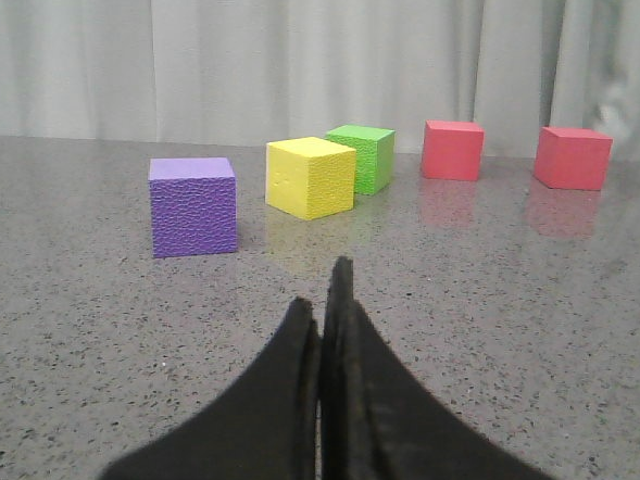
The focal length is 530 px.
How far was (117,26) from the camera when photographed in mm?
697

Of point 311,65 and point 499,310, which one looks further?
point 311,65

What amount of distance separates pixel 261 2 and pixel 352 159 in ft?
1.059

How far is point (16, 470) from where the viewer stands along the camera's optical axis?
0.703 ft

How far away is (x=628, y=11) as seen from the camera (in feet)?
2.256

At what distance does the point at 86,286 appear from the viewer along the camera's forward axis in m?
0.354

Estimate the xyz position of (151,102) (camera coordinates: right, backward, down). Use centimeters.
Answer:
(-23.1, -73.4, -18.9)

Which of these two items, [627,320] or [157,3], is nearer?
[627,320]

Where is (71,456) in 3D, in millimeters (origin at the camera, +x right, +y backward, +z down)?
(-100, -222, 87)

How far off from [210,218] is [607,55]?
62.7cm

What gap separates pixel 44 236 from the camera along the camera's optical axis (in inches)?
16.81

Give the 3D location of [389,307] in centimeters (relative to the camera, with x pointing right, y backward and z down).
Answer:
(4.4, -34.0, 4.3)

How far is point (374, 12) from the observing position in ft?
2.255

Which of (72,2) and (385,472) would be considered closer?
(385,472)

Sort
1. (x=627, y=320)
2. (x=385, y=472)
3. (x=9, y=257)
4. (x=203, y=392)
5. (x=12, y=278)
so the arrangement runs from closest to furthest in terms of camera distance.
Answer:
(x=385, y=472)
(x=203, y=392)
(x=627, y=320)
(x=12, y=278)
(x=9, y=257)

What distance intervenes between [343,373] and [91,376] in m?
0.218

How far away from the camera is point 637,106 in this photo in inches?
28.77

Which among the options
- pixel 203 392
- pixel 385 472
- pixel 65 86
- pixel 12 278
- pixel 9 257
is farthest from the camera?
pixel 65 86

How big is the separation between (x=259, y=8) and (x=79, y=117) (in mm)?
291

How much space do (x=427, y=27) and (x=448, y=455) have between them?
0.711 m

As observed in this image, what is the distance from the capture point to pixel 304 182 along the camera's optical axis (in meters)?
0.470

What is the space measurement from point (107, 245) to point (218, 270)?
3.88 inches

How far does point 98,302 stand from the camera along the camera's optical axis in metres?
0.335
